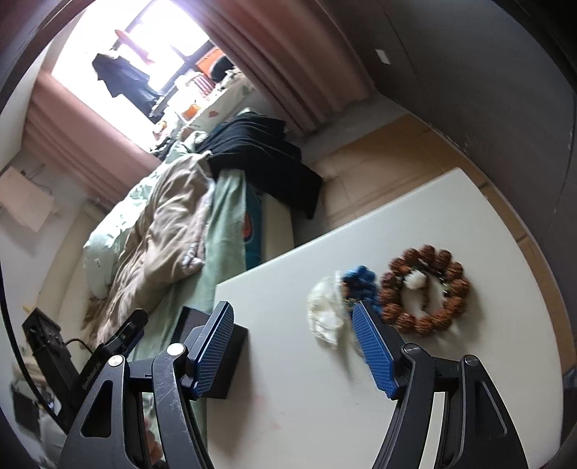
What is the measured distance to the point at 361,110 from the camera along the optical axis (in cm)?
123.8

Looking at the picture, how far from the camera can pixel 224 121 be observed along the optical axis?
4.525 feet

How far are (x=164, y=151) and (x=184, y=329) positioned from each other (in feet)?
5.884

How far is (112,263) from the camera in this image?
962 mm

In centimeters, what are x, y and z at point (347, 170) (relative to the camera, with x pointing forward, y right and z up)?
(103.3, 27.3, 38.5)

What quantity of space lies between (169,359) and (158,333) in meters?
0.517

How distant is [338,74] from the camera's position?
3.524ft

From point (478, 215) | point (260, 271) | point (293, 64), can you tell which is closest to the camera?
point (478, 215)

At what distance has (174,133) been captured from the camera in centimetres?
175.3

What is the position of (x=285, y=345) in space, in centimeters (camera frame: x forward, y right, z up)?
(25.2, -0.8, -11.8)

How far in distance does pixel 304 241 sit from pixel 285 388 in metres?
0.777

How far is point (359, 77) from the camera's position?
108.5 cm

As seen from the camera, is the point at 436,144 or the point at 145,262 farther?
the point at 436,144

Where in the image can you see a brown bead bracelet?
(426, 290)

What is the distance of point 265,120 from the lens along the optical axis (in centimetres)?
100.8

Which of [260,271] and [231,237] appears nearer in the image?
[260,271]

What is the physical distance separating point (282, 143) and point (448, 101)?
2.607ft

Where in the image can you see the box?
(227, 357)

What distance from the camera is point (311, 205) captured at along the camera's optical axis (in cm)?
102.0
